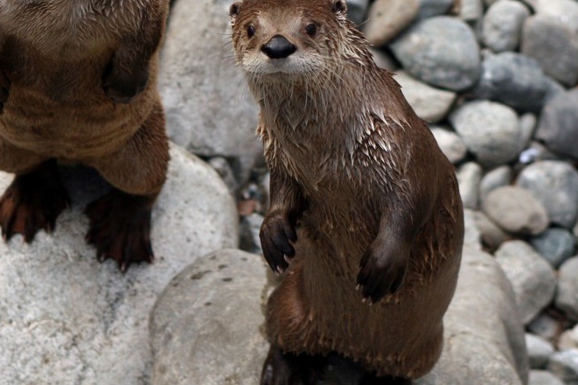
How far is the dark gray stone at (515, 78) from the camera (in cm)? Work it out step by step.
Edge pixels: (482, 64), (557, 87)
Real span ≈ 35.2 cm
Apparent span = √((557 − 482)² + (87 − 64)²) = 78 px
Focal length ≈ 1060 px
Distance = focal length × real span ÷ apparent span = 1060 × 35.2 ÷ 78 = 478.4 cm
